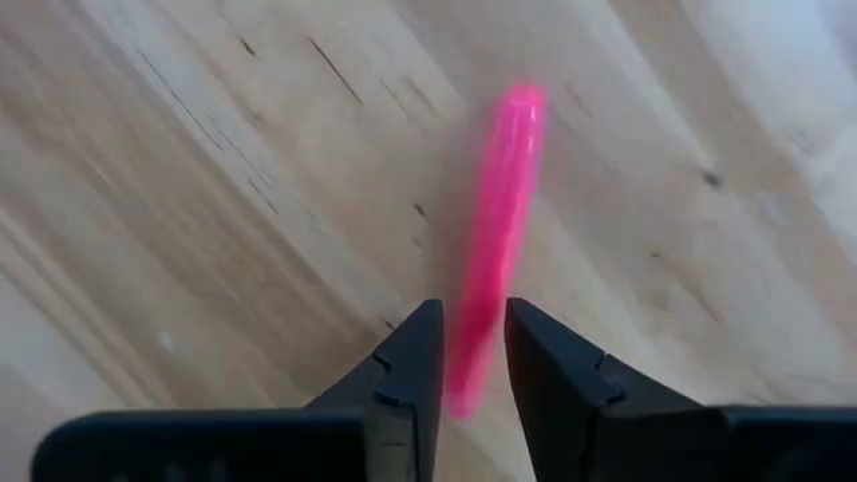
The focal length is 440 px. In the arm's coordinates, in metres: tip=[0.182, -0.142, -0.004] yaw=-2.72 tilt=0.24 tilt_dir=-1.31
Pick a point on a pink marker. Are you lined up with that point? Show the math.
Pink marker: pixel (496, 216)
Going straight down, the gripper lands at: (472, 307)
Gap right in the image: about 0.006 m
Gap up in the image: about 0.025 m
Image right, in the arm's axes = (cos(yaw), sin(yaw)) = (cos(-2.72), sin(-2.72)) = (-0.912, -0.409)
Image up, in the arm's axes = (-sin(yaw), cos(yaw)) = (0.409, -0.912)
Move = gap right * image right + gap up * image up = 0.006 * (-0.912, -0.409) + 0.025 * (0.409, -0.912) = (0.005, -0.025) m
New position = tip + move = (0.182, -0.142) + (0.005, -0.025) = (0.187, -0.167) m
Length of the move = sqrt(0.005^2 + (-0.025)^2) = 0.025 m
Lined up (within 0.02 m)? 0.025 >= 0.02, so no
